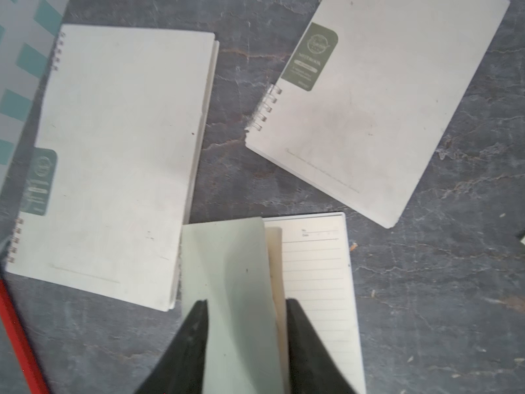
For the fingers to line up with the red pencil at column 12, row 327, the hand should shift 0.237 metres to the left.
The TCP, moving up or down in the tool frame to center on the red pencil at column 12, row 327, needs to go 0.133 metres down.
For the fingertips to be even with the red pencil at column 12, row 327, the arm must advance 0.081 metres.
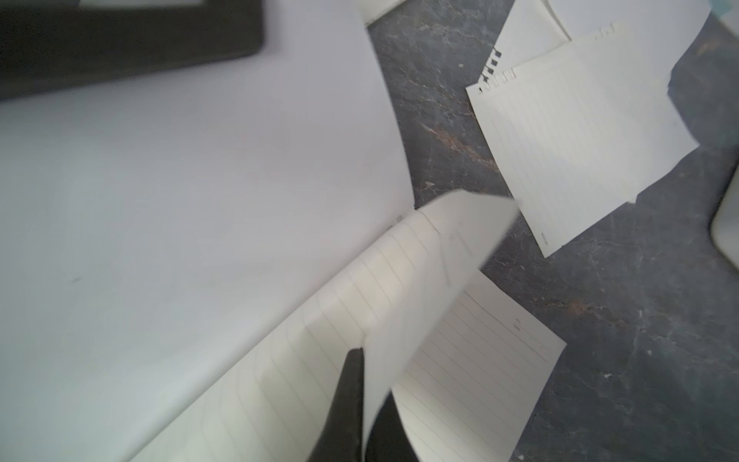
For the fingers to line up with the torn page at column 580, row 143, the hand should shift 0.142 metres to the right.
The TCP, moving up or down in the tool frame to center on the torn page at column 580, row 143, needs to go 0.056 metres up.
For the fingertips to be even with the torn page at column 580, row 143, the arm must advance 0.114 metres.
